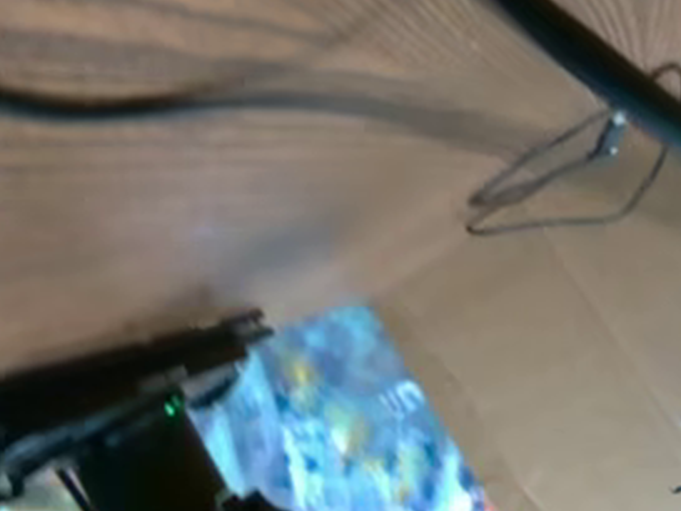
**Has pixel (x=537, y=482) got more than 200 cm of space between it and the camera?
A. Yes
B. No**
B.

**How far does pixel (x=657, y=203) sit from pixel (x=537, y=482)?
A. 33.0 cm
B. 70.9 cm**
A.

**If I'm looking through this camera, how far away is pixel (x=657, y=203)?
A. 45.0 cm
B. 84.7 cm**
B.

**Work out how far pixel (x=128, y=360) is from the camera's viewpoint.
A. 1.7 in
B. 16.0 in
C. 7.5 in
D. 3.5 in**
B.

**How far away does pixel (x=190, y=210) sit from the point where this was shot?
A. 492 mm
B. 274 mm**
B.

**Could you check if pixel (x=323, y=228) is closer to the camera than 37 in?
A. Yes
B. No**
A.

